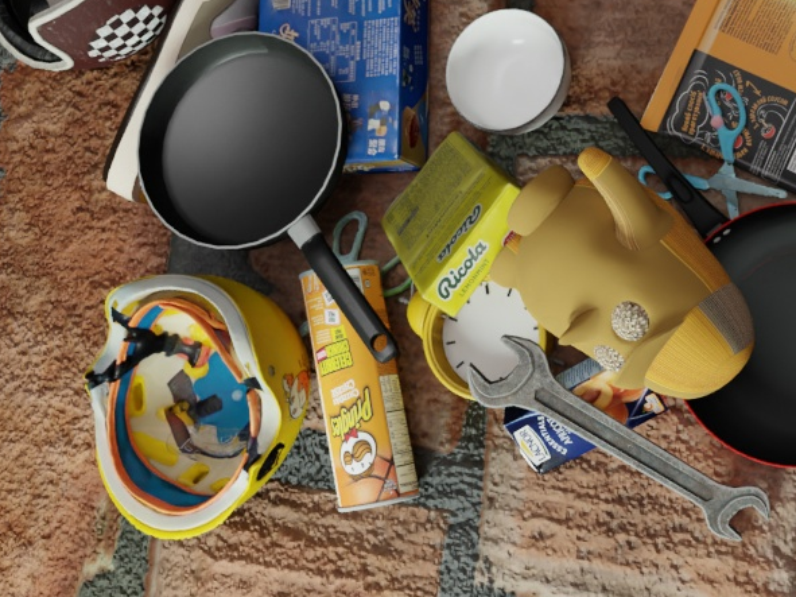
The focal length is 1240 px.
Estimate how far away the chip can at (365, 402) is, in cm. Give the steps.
Edges: (345, 266), (386, 505)
Real size across the line of sight ~ 22.0 cm
Apparent size = sqrt((386 - 345)**2 + (505 - 266)**2) = 242 px
Depth = focal length * real size / apparent size = 1240 * 22.0 / 242 = 112.7 cm
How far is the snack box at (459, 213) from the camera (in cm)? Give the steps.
Edges: (509, 178), (417, 291)
Real size across the line of sight ~ 12.9 cm
Apparent size = sqrt((509 - 417)**2 + (291 - 178)**2) = 146 px
Depth = focal length * real size / apparent size = 1240 * 12.9 / 146 = 109.6 cm
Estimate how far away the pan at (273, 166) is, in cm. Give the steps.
Edges: (304, 49), (374, 357)
Real size across the line of sight ~ 28.5 cm
Apparent size = sqrt((374 - 304)**2 + (357 - 49)**2) = 316 px
Depth = focal length * real size / apparent size = 1240 * 28.5 / 316 = 111.8 cm
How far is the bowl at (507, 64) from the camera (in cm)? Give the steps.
Edges: (507, 9), (507, 134)
Real size across the line of sight ~ 11.4 cm
Apparent size = 134 - 9 = 125 px
Depth = focal length * real size / apparent size = 1240 * 11.4 / 125 = 113.1 cm
